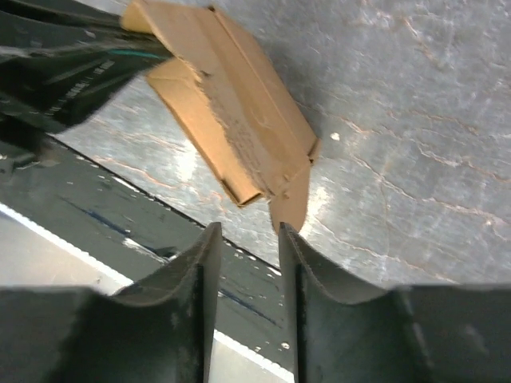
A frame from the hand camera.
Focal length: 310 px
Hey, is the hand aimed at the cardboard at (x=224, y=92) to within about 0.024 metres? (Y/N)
N.

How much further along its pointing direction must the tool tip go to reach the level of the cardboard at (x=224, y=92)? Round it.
6 centimetres.

